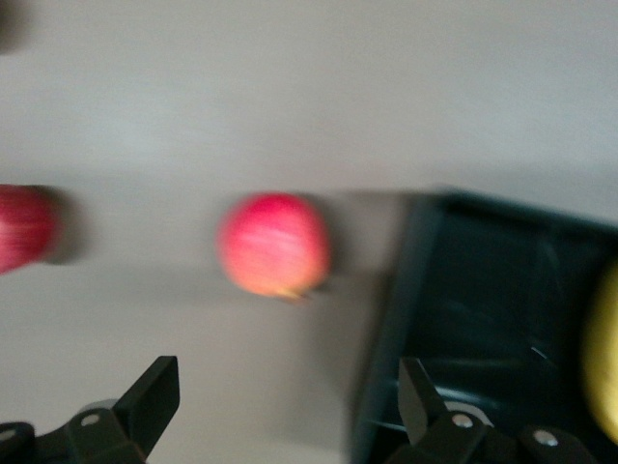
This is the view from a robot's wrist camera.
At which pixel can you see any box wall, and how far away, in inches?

(406, 280), 12.7 in

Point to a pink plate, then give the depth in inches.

I'd need a view that shows the pink plate, and this one doesn't.

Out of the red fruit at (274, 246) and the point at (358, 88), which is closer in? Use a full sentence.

Of the two, the red fruit at (274, 246) and the point at (358, 88), the one nearest the camera is the red fruit at (274, 246).

